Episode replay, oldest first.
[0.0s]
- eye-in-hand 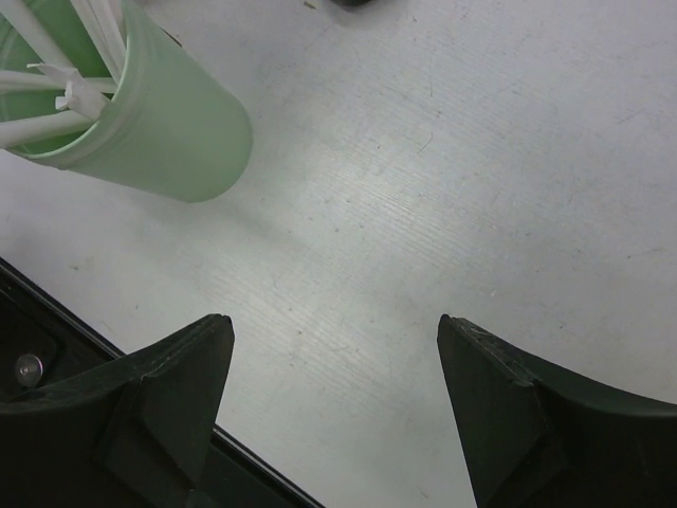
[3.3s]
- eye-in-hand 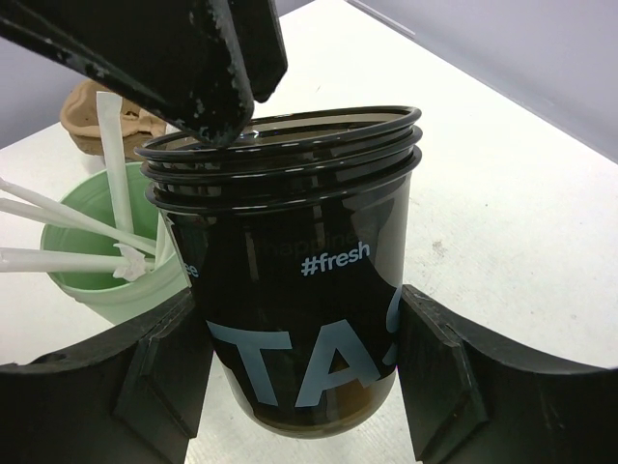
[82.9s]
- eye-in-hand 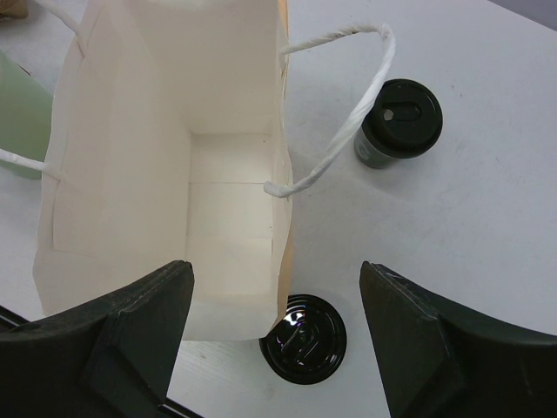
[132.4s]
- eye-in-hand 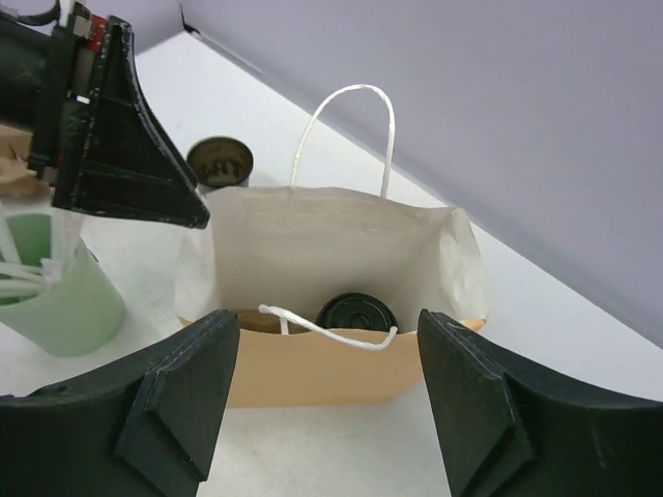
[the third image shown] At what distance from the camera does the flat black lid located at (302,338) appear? Roughly 36.7 cm from the viewpoint.
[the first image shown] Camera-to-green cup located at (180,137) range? I'd estimate 26.6 cm.
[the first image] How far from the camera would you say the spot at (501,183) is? Somewhere near 31.7 cm.
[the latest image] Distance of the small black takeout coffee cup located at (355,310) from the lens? Looks like 44.0 cm.
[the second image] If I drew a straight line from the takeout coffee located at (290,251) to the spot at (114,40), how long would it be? 5.7 cm
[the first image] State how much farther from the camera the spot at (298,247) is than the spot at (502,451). The spot at (298,247) sits 25.0 cm further back.
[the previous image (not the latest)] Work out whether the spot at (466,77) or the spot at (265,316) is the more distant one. The spot at (466,77) is the farther one.
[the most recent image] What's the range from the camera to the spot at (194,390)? The camera is 10.4 cm from the spot at (194,390).
